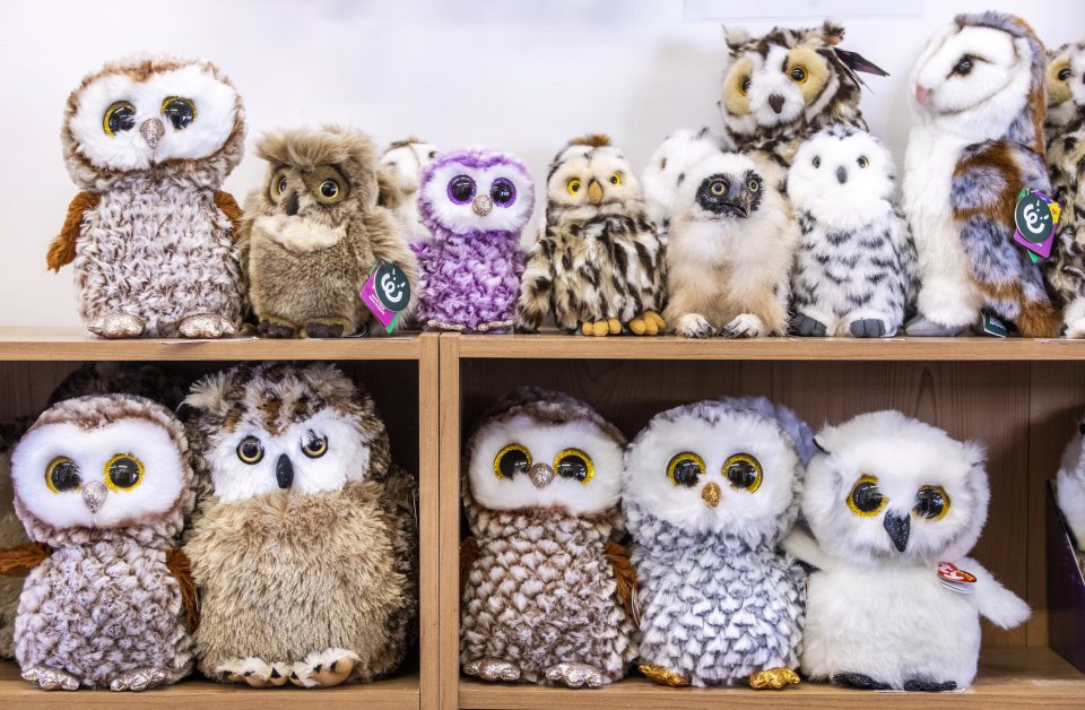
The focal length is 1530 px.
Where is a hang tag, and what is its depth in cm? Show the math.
Position in the image: (385, 293)
Endpoints: (385, 261), (388, 331)
Span in the image = sqrt((388 - 385)^2 + (331 - 261)^2) = 70 px
Physical span ≈ 6.0 cm
Distance = focal length * physical span / span in the image = 1530 * 6.0 / 70 = 131.1 cm
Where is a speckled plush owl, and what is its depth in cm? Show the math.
Position in the image: (298, 530)
Endpoints: (276, 363), (319, 686)
Span in the image = sqrt((319 - 276)^2 + (686 - 363)^2) = 326 px
Physical span ≈ 27.7 cm
Distance = focal length * physical span / span in the image = 1530 * 27.7 / 326 = 130.0 cm
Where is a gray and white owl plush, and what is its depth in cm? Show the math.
Position in the image: (715, 544)
Endpoints: (709, 401), (722, 682)
Span in the image = sqrt((722 - 709)^2 + (682 - 401)^2) = 281 px
Physical span ≈ 23.9 cm
Distance = focal length * physical span / span in the image = 1530 * 23.9 / 281 = 130.1 cm
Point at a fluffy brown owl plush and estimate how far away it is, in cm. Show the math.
Position in the image: (317, 233)
Endpoints: (310, 337), (326, 127)
Span in the image = sqrt((326 - 310)^2 + (337 - 127)^2) = 211 px
Physical span ≈ 18.0 cm
Distance = focal length * physical span / span in the image = 1530 * 18.0 / 211 = 130.5 cm
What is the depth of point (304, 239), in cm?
129.4
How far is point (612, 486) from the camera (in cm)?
132.3
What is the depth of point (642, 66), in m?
1.488
